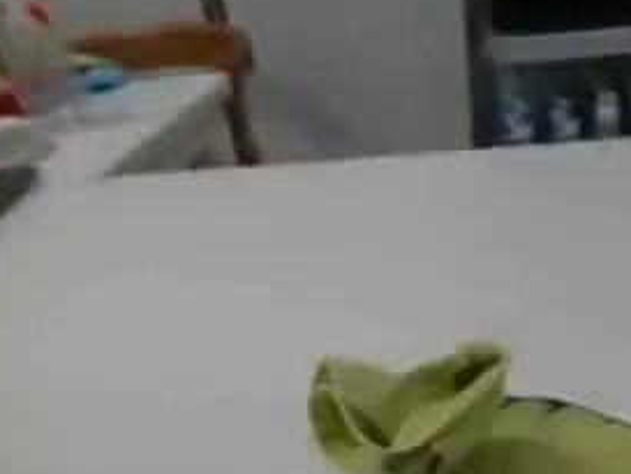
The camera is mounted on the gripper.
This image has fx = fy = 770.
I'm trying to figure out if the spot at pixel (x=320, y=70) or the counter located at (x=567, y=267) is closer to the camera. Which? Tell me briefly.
It's the counter located at (x=567, y=267).
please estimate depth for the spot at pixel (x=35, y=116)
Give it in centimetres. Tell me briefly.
That's 87.0 cm.
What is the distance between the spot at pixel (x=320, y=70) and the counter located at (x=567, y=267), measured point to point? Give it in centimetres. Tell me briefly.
Roughly 158.2 cm.
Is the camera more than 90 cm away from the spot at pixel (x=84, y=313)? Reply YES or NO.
NO.
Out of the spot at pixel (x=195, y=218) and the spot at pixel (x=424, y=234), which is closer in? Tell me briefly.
That's the spot at pixel (x=424, y=234).
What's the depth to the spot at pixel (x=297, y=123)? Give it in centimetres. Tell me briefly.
Depth: 200.2 cm.
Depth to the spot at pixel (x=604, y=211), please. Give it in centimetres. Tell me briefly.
About 46.7 cm from the camera.
